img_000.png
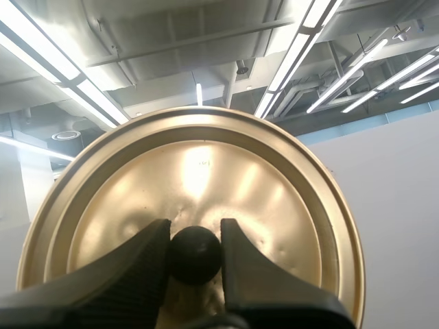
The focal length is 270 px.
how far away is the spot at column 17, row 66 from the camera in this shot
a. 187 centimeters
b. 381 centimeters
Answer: a
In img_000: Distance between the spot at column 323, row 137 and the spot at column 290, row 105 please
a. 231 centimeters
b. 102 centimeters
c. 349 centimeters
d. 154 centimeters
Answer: b
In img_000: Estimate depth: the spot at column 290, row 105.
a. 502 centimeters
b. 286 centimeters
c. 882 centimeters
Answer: a
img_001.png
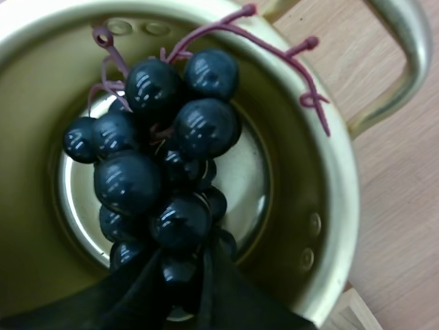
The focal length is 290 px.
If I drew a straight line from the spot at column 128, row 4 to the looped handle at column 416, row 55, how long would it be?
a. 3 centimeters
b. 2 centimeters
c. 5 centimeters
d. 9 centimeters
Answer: d
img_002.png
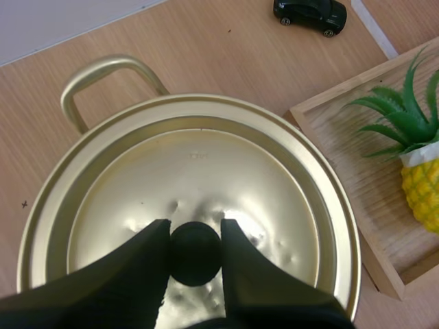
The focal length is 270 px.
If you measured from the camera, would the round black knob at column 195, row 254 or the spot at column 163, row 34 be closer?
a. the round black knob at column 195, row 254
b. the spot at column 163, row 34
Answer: a
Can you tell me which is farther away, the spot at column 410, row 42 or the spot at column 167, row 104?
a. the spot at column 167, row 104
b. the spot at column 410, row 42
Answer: b
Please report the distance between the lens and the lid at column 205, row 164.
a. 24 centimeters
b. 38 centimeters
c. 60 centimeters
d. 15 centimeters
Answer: d
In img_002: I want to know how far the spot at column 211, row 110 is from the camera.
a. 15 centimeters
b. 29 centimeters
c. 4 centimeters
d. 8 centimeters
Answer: a
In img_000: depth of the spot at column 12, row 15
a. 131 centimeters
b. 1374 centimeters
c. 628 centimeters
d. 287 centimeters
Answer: a
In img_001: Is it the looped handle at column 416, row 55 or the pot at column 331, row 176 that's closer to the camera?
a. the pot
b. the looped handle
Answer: b
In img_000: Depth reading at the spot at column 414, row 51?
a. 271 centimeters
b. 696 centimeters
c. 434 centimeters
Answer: c
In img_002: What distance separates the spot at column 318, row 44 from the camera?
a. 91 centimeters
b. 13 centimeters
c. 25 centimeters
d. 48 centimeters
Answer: c
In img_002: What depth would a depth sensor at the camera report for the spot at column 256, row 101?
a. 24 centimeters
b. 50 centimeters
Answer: a
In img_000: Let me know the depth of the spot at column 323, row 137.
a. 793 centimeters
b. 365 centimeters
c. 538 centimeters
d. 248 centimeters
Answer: c
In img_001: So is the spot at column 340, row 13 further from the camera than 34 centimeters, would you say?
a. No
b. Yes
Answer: a
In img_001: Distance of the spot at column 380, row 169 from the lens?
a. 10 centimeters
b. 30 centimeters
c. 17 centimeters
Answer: c
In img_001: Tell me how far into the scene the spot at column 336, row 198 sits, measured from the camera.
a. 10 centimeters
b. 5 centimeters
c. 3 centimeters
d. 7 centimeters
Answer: a
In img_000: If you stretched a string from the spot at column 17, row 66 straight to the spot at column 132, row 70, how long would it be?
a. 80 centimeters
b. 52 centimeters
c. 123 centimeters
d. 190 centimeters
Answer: a
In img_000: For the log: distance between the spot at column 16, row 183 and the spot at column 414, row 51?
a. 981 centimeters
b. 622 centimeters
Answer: b
